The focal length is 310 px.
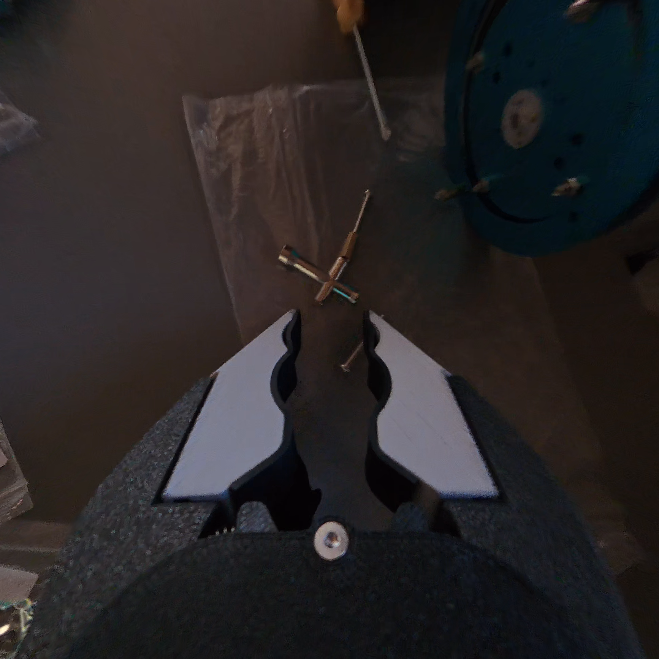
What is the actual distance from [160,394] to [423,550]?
138 mm

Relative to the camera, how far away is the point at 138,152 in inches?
6.54

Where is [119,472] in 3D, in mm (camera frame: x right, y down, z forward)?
(-45, 31, 66)

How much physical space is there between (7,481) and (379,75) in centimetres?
28.5

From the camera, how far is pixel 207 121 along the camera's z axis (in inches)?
6.84

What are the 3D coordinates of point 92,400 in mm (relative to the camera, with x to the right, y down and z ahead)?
(-109, 34, 144)

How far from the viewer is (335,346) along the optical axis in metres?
0.162

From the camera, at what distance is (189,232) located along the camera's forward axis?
0.162 metres

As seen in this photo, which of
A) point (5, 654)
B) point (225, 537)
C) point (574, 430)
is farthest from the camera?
point (574, 430)

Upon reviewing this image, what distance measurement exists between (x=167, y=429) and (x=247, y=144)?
6.29 inches

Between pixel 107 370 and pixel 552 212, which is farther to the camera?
pixel 107 370

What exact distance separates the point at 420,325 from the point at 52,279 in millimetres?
185

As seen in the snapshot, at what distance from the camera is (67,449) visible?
0.456ft

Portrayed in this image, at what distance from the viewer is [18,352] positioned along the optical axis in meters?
0.143

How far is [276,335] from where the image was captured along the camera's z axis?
0.114 m

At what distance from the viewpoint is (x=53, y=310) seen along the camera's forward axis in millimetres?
148

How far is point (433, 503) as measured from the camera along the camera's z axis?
6.1 cm

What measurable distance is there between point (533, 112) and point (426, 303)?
0.090 meters

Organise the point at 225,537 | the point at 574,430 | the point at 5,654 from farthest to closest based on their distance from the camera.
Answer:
the point at 574,430 > the point at 5,654 > the point at 225,537

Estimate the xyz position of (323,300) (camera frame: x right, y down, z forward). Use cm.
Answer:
(-0.3, -1.5, 16.2)

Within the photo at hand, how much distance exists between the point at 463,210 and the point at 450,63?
2.71 inches

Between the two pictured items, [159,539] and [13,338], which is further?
[13,338]

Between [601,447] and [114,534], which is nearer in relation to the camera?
[114,534]
